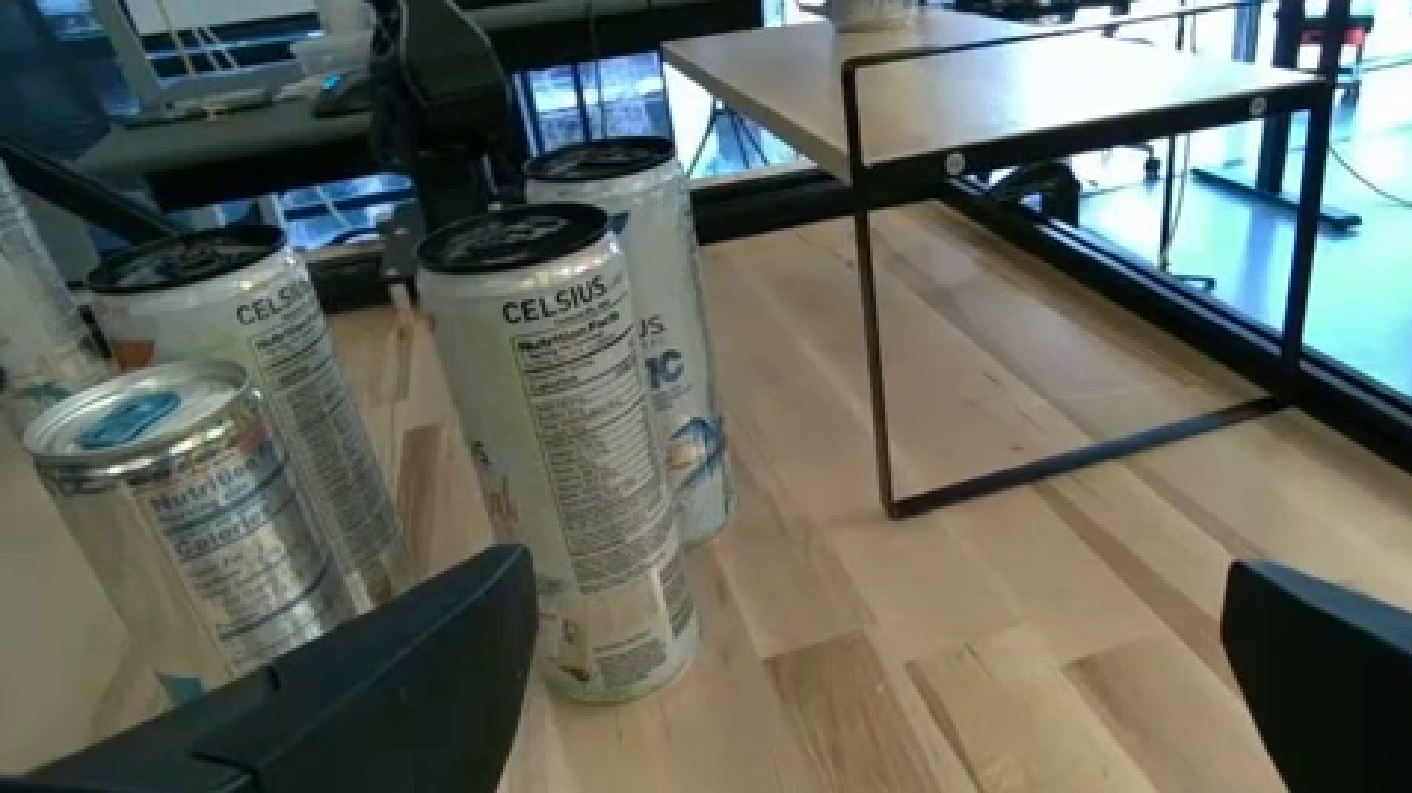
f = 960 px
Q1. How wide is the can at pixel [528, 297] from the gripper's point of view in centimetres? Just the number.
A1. 5.2

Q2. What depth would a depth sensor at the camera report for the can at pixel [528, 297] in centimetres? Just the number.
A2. 24.8

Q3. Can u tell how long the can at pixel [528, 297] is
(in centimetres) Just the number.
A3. 16.2

